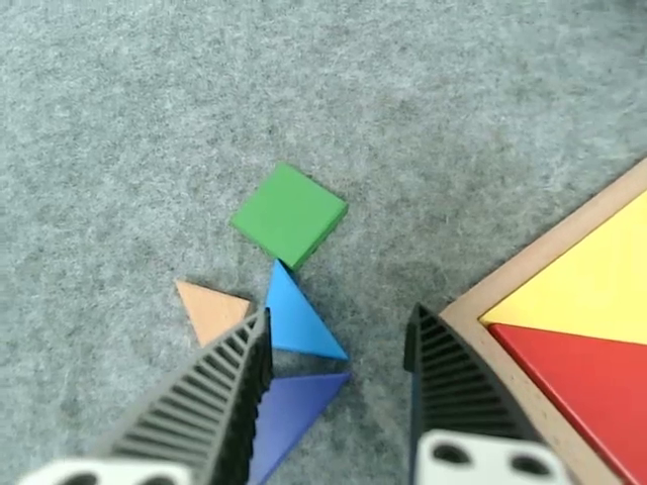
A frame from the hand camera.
How far into the scene is the green square at 290,214, counting from the camera?
A) 12.9 cm
B) 6.2 cm
C) 18.5 cm
D) 8.9 cm
C
I want to know how far pixel 498,190 is from the camera.
A) 18.6 cm
B) 34.7 cm
C) 9.9 cm
D) 5.3 cm
A
For this image, determine the depth of the wooden tray at 526,274.
A) 7.7 cm
B) 16.7 cm
B
Which lies at the greater depth: the light blue triangle at 298,318 or pixel 259,173?
A) pixel 259,173
B) the light blue triangle at 298,318
A
Estimate the distance from the camera to the tan triangle at 213,308.
A) 29.8 cm
B) 17.5 cm
C) 10.2 cm
D) 6.0 cm
B
Depth reading at pixel 604,156?
A) 18.5 cm
B) 10.9 cm
A
